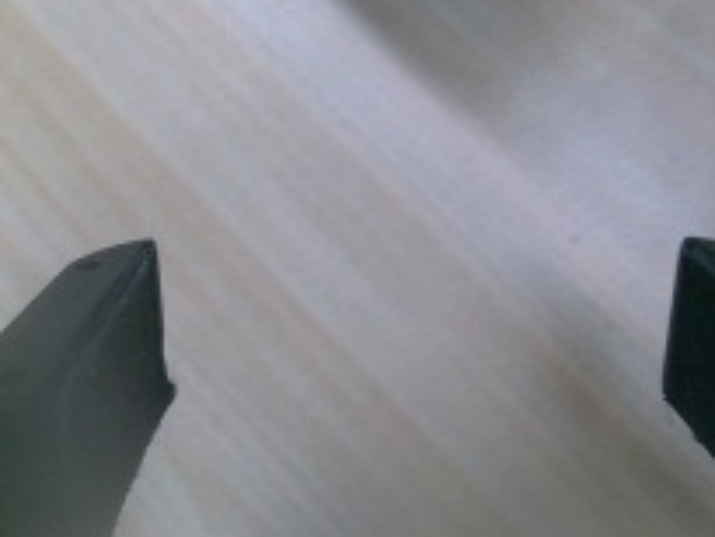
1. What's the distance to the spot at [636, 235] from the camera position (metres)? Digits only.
0.143
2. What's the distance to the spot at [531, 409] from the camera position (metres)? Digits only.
0.145
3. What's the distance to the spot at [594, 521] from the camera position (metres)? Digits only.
0.142
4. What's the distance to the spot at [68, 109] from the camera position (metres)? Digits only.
0.160
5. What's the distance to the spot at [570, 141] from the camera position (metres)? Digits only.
0.145
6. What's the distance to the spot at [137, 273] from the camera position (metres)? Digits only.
0.093
